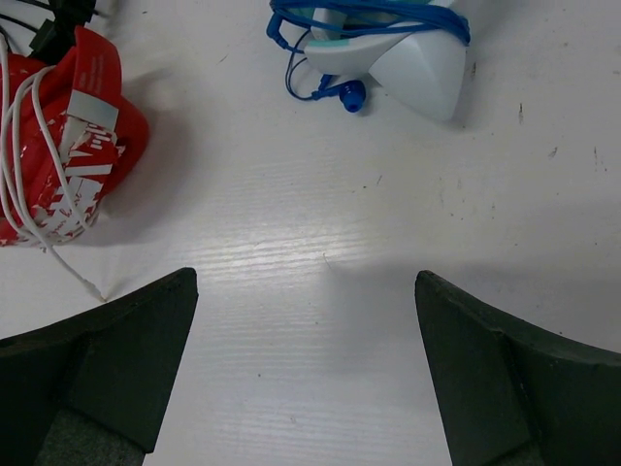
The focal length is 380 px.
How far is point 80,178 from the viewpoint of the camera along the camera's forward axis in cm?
21.2

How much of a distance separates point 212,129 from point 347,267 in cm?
13.6

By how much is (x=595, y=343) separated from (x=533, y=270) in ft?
0.15

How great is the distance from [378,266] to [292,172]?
3.23 inches

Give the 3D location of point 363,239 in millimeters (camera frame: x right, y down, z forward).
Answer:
(27, 6, 234)

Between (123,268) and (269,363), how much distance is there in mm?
132

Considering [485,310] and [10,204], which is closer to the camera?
[485,310]

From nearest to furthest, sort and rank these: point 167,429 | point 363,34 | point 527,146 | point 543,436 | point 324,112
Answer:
point 543,436 < point 363,34 < point 527,146 < point 324,112 < point 167,429

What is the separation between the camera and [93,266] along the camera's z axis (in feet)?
0.95

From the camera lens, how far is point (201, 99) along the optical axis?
0.27 metres

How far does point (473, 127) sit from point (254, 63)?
150 millimetres

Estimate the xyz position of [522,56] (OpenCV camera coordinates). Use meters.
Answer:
(0.115, -0.098, 0.214)

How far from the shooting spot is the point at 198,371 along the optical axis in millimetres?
261

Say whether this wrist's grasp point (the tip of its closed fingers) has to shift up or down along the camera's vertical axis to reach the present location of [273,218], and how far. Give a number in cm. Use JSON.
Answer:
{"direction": "up", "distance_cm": 2.7}

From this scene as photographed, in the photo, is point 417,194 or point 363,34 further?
point 417,194

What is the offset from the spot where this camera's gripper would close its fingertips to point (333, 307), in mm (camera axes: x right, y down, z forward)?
(15, 29, 88)

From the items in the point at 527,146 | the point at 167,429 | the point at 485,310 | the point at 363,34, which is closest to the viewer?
the point at 485,310

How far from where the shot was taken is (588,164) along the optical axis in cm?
20.2

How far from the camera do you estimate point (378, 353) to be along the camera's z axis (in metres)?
0.23

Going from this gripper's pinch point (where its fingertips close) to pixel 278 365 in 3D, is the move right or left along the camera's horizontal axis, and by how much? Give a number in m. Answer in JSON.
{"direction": "left", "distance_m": 0.020}

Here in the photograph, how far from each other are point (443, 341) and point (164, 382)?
8.8 cm

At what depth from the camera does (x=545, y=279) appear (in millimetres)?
205

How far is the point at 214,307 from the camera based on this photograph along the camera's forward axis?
260 millimetres

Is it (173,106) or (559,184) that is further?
(173,106)

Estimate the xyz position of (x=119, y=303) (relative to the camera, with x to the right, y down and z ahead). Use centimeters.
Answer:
(-5.5, 2.0, 10.5)

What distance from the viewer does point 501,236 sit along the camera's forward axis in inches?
8.37

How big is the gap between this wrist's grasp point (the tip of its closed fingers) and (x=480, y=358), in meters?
0.07
